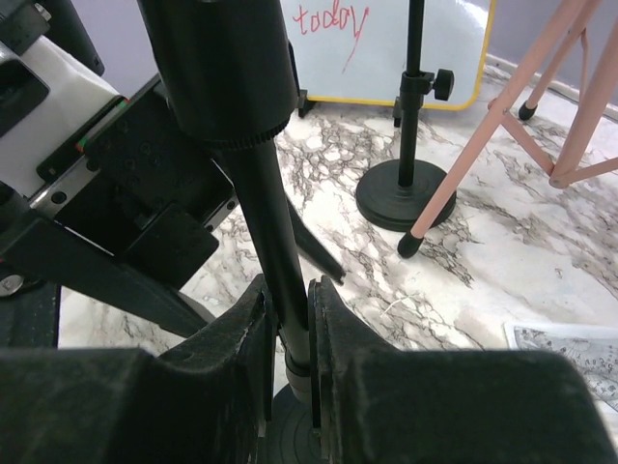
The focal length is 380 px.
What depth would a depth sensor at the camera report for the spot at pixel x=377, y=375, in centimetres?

~3.4 centimetres.

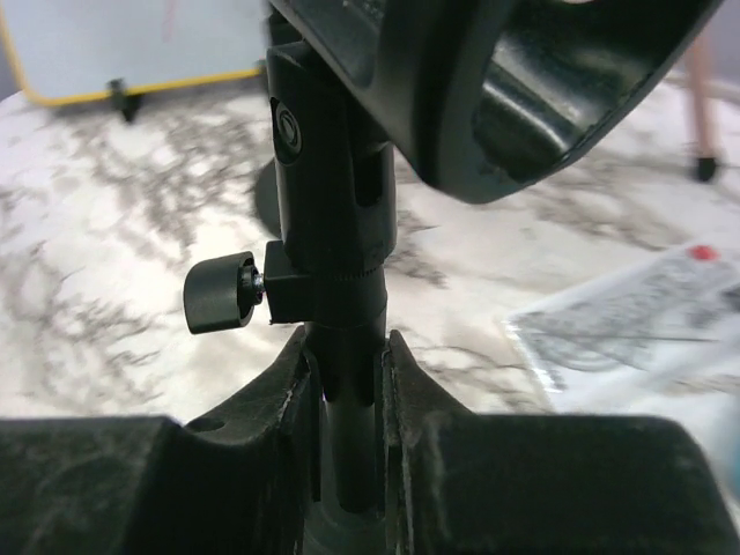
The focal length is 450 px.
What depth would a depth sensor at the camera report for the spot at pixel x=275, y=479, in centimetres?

~6.1 centimetres.

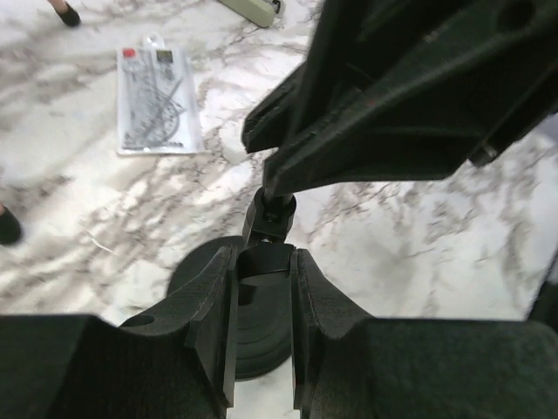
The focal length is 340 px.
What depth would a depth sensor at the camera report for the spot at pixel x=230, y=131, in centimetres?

~37.2 centimetres.

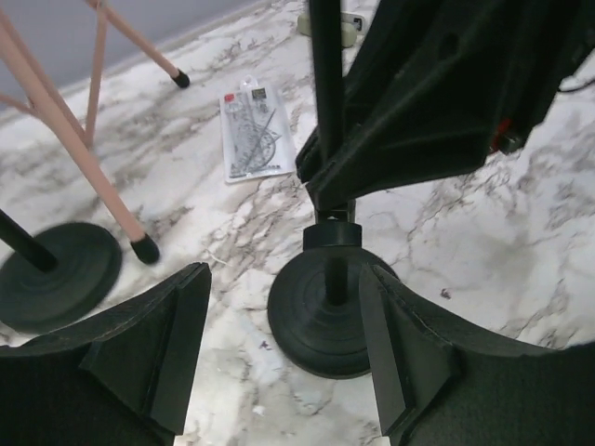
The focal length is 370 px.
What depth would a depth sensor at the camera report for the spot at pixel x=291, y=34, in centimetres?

~58.8 centimetres.

